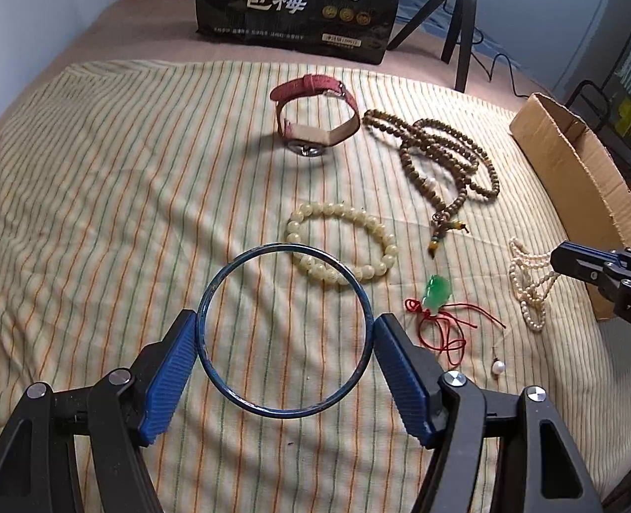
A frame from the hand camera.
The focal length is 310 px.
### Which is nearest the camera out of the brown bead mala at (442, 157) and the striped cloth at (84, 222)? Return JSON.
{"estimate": "striped cloth"}

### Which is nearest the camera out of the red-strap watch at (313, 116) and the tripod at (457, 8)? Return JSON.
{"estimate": "red-strap watch"}

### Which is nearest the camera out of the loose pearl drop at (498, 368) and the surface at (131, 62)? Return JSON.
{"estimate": "loose pearl drop at (498, 368)"}

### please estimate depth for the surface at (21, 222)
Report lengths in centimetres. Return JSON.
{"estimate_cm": 13.4}

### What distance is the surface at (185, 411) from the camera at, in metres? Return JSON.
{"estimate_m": 0.119}

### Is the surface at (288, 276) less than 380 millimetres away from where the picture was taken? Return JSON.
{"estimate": true}

